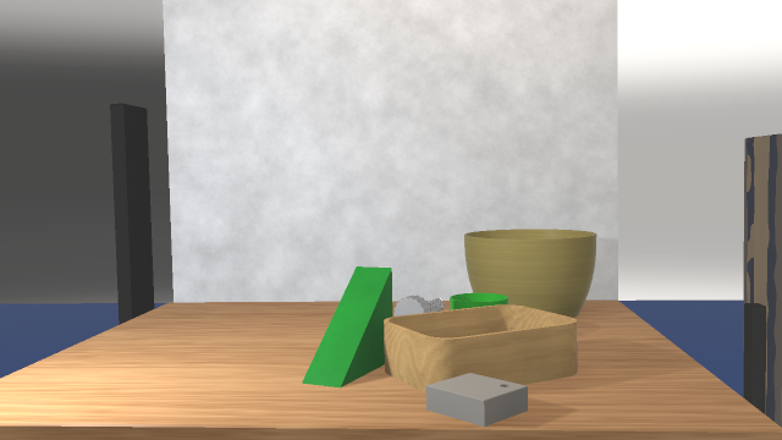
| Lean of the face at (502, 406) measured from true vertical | 0 degrees |
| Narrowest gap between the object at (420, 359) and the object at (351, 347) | 1.0 cm |
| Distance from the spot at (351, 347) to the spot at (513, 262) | 34.9 cm |
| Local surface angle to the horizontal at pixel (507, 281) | 79 degrees |
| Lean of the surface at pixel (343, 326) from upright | 49 degrees |
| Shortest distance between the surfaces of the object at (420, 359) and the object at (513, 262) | 16.4 cm |
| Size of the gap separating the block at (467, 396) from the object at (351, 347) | 11.3 cm |
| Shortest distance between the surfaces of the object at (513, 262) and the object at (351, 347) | 25.4 cm |
